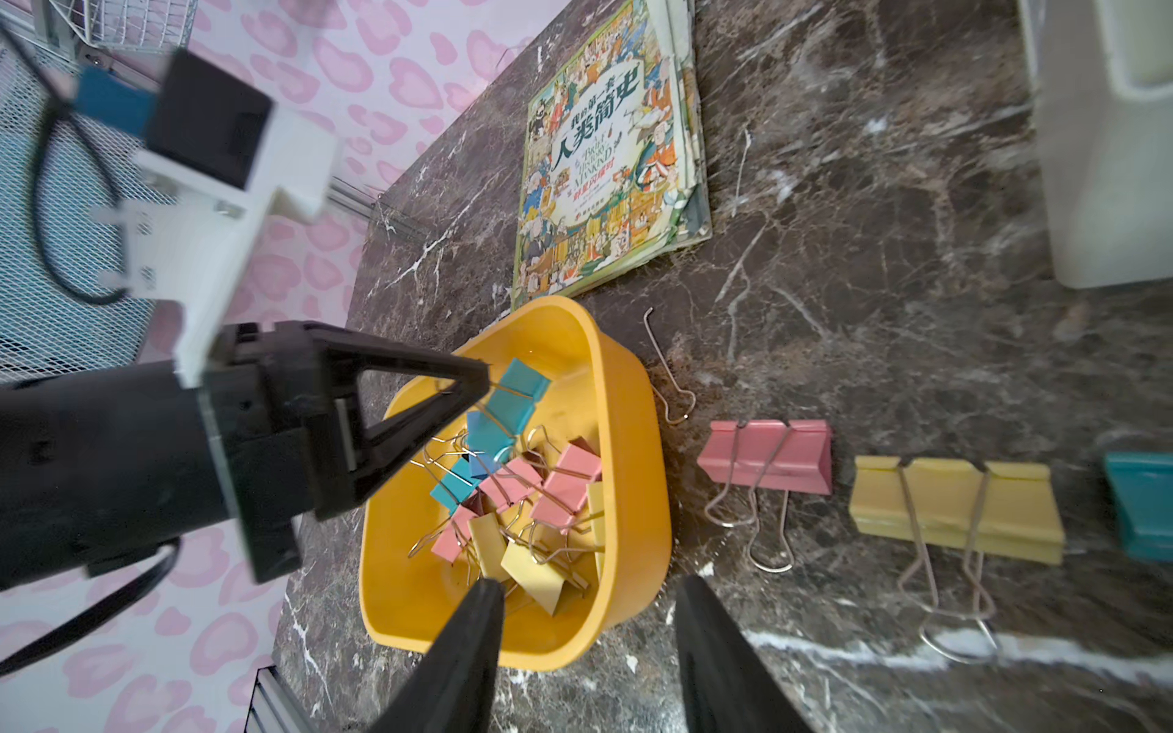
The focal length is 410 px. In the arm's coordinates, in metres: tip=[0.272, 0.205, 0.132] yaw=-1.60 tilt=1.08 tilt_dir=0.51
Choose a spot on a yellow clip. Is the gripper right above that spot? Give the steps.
Yellow clip: pixel (1020, 530)
Spot straight below the gripper: (779, 582)
Offset right in the image ~ 0.078 m
Offset up in the image ~ 0.017 m
Image right, in the arm's axes = (cos(yaw), sin(yaw)) = (cos(-1.60), sin(-1.60)) = (-0.029, -1.000)
Image up, in the arm's axes = (-sin(yaw), cos(yaw)) = (1.000, -0.029)
Move = offset right * image right + offset up * image up = 0.078 * (-0.029, -1.000) + 0.017 * (1.000, -0.029) = (0.015, -0.078) m
New position = tip + move = (0.272, 0.205) + (0.015, -0.078) = (0.287, 0.127) m
Length of the move = sqrt(0.015**2 + (-0.078)**2) = 0.079 m
Lined up (within 0.02 m)? 0.079 >= 0.02, so no
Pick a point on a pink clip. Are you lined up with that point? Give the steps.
Pink clip: pixel (800, 466)
Spot straight below the gripper: (779, 582)
Offset right in the image ~ 0.023 m
Offset up in the image ~ 0.040 m
Image right, in the arm's axes = (cos(yaw), sin(yaw)) = (cos(-1.60), sin(-1.60)) = (-0.029, -1.000)
Image up, in the arm's axes = (-sin(yaw), cos(yaw)) = (1.000, -0.029)
Move = offset right * image right + offset up * image up = 0.023 * (-0.029, -1.000) + 0.040 * (1.000, -0.029) = (0.039, -0.024) m
New position = tip + move = (0.272, 0.205) + (0.039, -0.024) = (0.311, 0.181) m
Length of the move = sqrt(0.039**2 + (-0.024)**2) = 0.046 m
Lined up (within 0.02 m)? 0.046 >= 0.02, so no
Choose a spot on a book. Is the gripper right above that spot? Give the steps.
Book: pixel (613, 207)
Spot straight below the gripper: (779, 582)
Offset right in the image ~ -0.068 m
Offset up in the image ~ 0.221 m
Image right, in the arm's axes = (cos(yaw), sin(yaw)) = (cos(-1.60), sin(-1.60)) = (-0.029, -1.000)
Image up, in the arm's axes = (-sin(yaw), cos(yaw)) = (1.000, -0.029)
Move = offset right * image right + offset up * image up = -0.068 * (-0.029, -1.000) + 0.221 * (1.000, -0.029) = (0.223, 0.062) m
New position = tip + move = (0.272, 0.205) + (0.223, 0.062) = (0.495, 0.267) m
Length of the move = sqrt(0.223**2 + 0.062**2) = 0.231 m
Lined up (within 0.02 m)? 0.231 >= 0.02, so no
